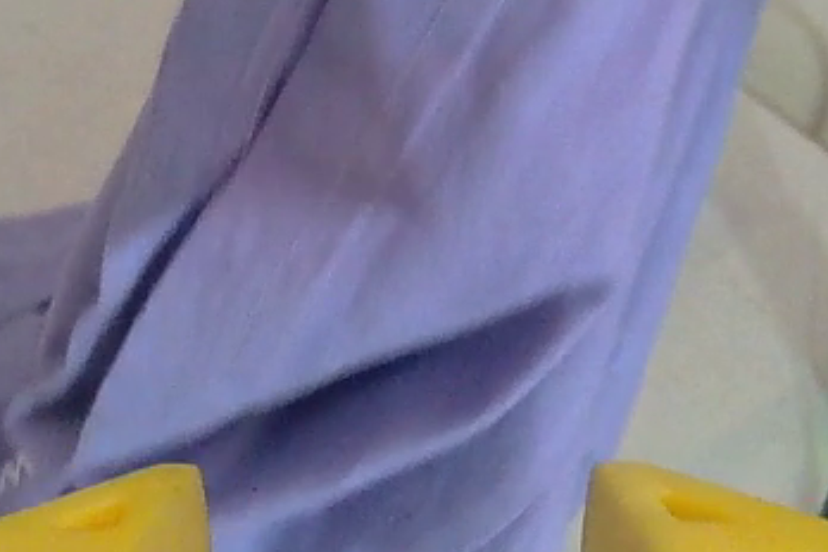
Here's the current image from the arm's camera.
[INFO] left/right shift for the hanging cloth at 450,189 (m): right by 0.007
[INFO] fingertips to the hanging cloth at 450,189 along approach axis (m): 0.041
[INFO] Aim at the hanging cloth at 450,189 image vertical direction: up
